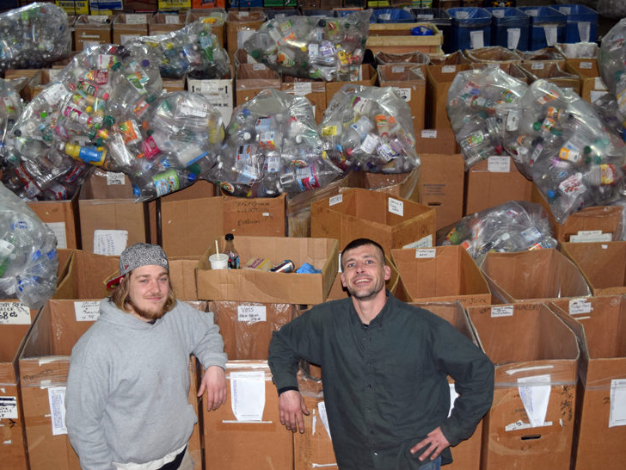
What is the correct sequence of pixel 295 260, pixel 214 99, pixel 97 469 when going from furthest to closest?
pixel 214 99
pixel 295 260
pixel 97 469

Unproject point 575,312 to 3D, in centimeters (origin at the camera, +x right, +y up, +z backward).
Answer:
(114, -33, -306)

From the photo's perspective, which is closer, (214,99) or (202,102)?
(202,102)

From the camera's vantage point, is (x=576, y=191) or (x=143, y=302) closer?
(x=143, y=302)

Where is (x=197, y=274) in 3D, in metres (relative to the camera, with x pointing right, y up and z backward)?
(-0.51, -0.17, -3.07)

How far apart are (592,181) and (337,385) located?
7.21ft

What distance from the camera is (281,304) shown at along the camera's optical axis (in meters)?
3.13

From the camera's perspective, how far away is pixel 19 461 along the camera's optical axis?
2.76 meters

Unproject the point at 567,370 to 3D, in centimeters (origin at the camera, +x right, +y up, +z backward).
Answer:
(95, -51, -263)

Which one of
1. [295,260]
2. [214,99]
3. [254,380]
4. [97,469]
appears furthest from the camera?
[214,99]

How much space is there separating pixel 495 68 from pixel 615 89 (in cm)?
73

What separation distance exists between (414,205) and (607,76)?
5.52ft

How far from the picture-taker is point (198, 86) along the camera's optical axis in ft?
15.8

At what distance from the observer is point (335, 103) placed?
4.22 meters

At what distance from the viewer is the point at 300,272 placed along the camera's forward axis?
3144 mm

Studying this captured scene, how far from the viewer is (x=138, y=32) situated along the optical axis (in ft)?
19.7

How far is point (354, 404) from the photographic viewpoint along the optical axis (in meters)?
2.36

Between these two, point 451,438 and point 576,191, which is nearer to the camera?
point 451,438

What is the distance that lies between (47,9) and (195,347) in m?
3.66

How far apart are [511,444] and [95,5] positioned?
21.5 feet

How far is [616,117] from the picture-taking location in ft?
14.0

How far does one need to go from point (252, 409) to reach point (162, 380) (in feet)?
1.91

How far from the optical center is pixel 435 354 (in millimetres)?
2312
